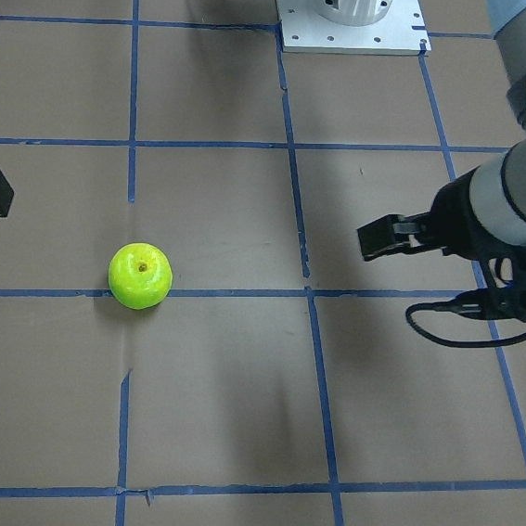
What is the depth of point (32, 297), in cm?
83.9
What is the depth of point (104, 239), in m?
0.892
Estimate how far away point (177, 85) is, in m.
1.031
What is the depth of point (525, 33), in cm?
44.1
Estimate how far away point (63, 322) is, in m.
0.830
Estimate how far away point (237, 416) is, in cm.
77.9
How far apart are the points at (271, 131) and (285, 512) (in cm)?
52.7
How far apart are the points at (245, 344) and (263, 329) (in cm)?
3.1
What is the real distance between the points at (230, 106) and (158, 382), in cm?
44.4
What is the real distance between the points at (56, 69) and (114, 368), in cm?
49.1
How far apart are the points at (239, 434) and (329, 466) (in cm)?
11.0
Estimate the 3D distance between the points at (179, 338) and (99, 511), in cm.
22.0
